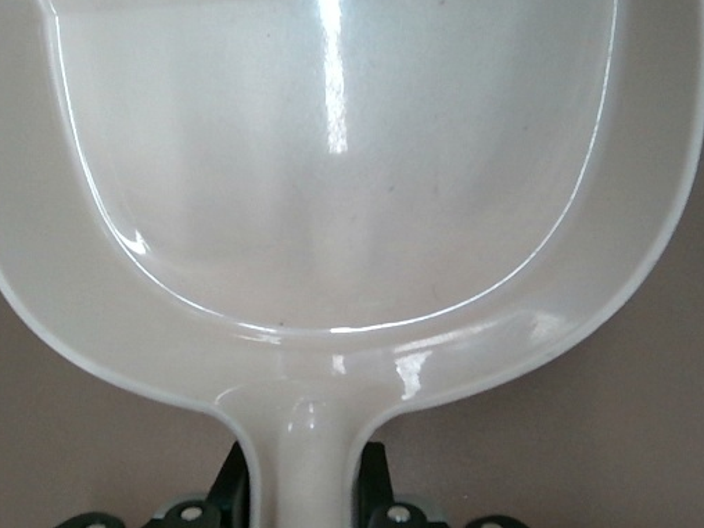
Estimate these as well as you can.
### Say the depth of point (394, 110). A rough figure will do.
It's roughly 0.21 m from the lens.

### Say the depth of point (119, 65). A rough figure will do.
It's roughly 0.21 m from the lens.

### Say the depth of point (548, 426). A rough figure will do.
It's roughly 0.24 m from the lens.

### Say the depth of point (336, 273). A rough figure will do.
It's roughly 0.21 m from the lens.

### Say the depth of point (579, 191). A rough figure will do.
It's roughly 0.20 m from the lens.

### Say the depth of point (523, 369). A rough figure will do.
It's roughly 0.15 m from the lens.

